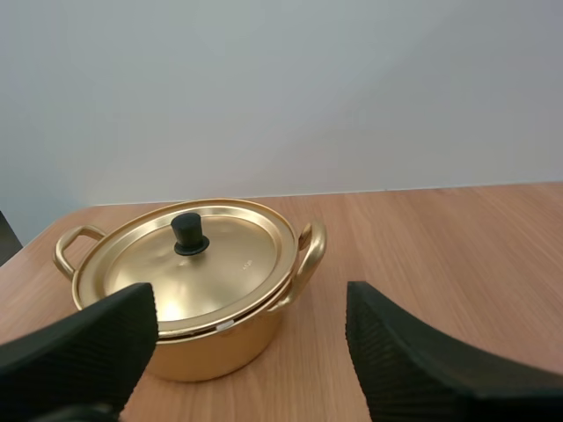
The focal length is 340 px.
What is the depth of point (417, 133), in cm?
45.6
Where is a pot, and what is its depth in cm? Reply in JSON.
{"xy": [217, 259], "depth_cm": 25.5}
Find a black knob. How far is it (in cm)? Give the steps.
Position in the image: (192, 242)
Edge pixels: (181, 214), (194, 254)
Span in pixels = √((194 - 181)² + (254 - 214)²) = 42 px
True span ≈ 3.2 cm
Distance = focal length × true span / span in pixels = 340 × 3.2 / 42 = 25.9 cm
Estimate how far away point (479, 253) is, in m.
0.359
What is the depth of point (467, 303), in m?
0.299
